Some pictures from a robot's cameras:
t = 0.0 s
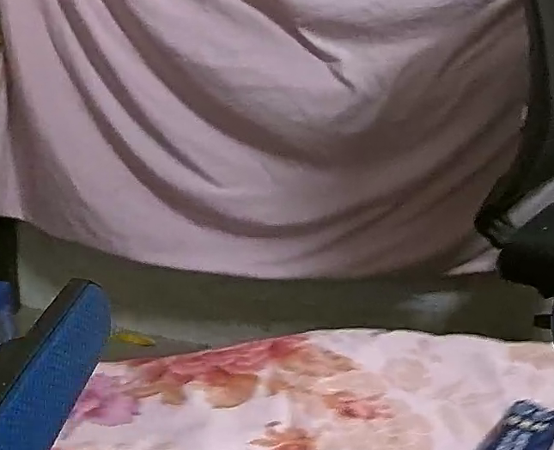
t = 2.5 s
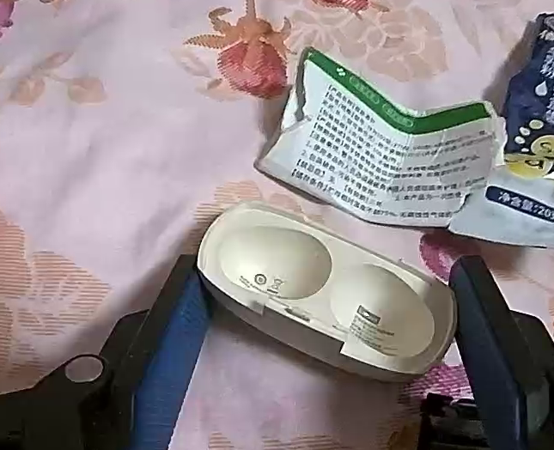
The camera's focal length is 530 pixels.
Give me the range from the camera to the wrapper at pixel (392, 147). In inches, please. 6.3
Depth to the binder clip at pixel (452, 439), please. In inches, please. 4.0
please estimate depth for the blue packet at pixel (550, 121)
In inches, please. 7.0
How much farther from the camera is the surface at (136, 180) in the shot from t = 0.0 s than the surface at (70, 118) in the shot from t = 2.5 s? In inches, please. 37.0
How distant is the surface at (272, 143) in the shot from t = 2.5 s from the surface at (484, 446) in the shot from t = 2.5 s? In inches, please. 3.9
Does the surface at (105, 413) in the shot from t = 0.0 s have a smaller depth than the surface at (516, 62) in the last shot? No.
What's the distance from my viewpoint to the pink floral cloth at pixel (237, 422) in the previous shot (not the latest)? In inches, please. 12.0
